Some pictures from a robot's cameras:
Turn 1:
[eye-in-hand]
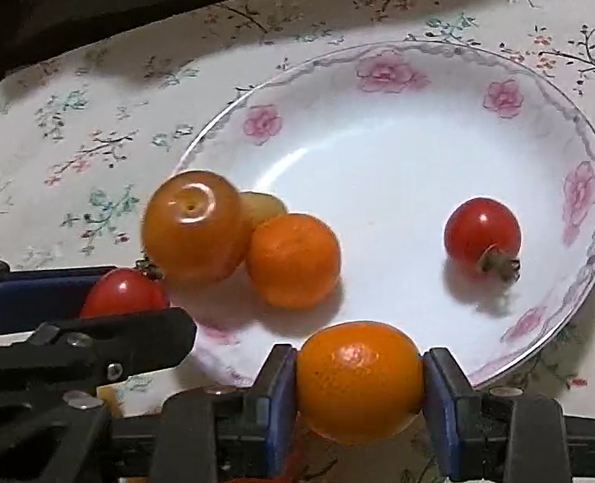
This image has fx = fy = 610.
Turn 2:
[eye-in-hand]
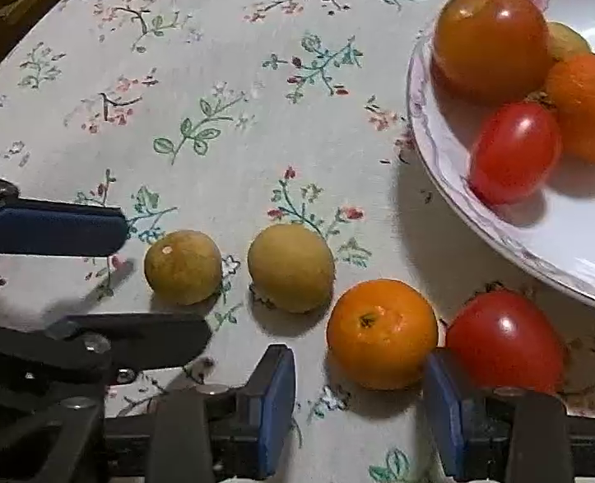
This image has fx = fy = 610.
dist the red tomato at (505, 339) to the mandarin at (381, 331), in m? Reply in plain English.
Around 0.033 m.
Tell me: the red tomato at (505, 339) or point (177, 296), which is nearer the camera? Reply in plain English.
The closer one is the red tomato at (505, 339).
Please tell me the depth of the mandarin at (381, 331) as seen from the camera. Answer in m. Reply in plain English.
Roughly 0.165 m from the viewpoint.
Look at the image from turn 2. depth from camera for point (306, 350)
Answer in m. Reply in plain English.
Depth: 0.195 m.
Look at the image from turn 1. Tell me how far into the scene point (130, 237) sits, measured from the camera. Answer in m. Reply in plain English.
Approximately 0.305 m.
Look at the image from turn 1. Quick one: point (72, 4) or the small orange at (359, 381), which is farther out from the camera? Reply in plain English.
The farther one is point (72, 4).
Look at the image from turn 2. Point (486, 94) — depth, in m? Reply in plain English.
The depth is 0.196 m.
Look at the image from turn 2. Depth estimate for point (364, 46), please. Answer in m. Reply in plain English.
0.271 m or so.
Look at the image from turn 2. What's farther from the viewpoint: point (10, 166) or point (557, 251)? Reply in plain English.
Point (10, 166) is deeper.
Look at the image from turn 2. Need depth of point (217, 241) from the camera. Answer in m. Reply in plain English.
Its depth is about 0.230 m.
